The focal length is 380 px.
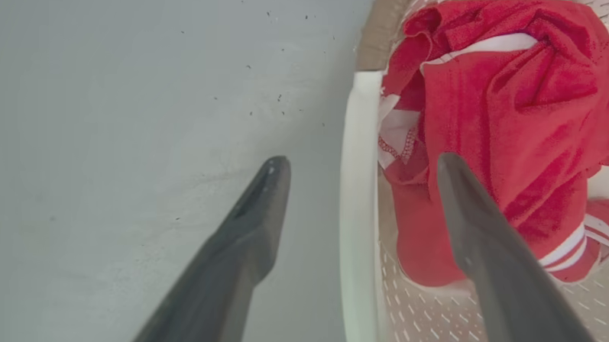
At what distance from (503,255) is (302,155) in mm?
218

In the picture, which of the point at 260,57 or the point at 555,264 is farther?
the point at 260,57

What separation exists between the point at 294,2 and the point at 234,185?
0.139 metres

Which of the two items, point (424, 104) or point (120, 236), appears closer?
point (424, 104)

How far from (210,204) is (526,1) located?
246mm

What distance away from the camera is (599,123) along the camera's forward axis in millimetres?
182

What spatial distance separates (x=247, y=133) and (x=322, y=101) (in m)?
0.059

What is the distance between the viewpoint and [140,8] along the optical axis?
28.8 cm

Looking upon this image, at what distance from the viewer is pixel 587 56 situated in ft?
0.567

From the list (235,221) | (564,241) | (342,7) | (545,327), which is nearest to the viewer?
(545,327)

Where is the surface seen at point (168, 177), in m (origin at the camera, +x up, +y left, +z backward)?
(-0.004, 0.096, -0.293)

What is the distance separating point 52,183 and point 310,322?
0.214 meters

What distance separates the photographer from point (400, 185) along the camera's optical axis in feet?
0.755

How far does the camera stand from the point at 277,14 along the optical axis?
0.903ft

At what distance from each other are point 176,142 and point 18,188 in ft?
0.396

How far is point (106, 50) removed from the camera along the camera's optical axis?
0.962ft

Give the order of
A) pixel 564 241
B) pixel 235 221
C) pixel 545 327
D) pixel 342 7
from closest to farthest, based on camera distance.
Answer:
pixel 545 327 → pixel 235 221 → pixel 564 241 → pixel 342 7

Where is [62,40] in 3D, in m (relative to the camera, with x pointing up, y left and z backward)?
(0.095, 0.173, -0.295)

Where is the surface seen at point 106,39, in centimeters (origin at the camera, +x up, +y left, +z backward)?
(9.6, 14.2, -29.3)

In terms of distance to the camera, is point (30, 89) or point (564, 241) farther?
point (30, 89)

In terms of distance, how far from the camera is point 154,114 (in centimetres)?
29.2

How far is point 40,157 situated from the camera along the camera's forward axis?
303 mm

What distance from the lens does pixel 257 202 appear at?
92 millimetres
